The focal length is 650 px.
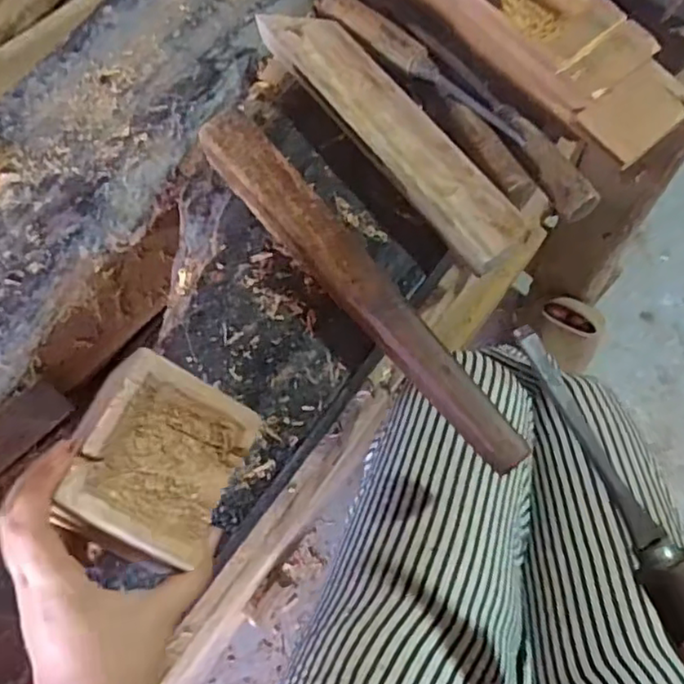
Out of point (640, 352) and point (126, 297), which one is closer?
point (126, 297)

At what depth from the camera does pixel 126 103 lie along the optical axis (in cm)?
55.7

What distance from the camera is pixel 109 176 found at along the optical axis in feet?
1.76

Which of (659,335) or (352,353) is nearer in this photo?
(352,353)

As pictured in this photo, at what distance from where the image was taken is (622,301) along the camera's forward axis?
1189 millimetres

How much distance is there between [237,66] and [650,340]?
0.93 meters

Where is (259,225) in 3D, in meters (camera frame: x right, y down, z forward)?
(-0.065, -0.093, 0.519)

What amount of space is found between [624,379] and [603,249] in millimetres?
411

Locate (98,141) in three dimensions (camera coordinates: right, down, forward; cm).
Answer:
(-20.4, -16.8, 54.6)

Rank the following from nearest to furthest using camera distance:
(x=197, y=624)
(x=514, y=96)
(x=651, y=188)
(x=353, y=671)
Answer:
(x=353, y=671)
(x=197, y=624)
(x=514, y=96)
(x=651, y=188)

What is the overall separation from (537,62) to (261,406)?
13.27 inches

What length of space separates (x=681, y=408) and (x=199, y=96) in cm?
101.5

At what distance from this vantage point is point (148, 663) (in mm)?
347

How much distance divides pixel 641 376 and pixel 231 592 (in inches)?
36.73

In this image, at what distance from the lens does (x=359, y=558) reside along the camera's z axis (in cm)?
50.4

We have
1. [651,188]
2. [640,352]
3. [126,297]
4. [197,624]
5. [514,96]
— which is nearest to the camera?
[197,624]

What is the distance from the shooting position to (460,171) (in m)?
0.49

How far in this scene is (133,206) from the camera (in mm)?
546

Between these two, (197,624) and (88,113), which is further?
(88,113)

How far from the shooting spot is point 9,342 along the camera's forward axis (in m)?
0.51

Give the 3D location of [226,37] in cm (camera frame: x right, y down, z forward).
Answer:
(-10.1, -26.8, 57.2)

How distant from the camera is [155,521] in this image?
36.1cm

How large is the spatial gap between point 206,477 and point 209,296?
0.17m
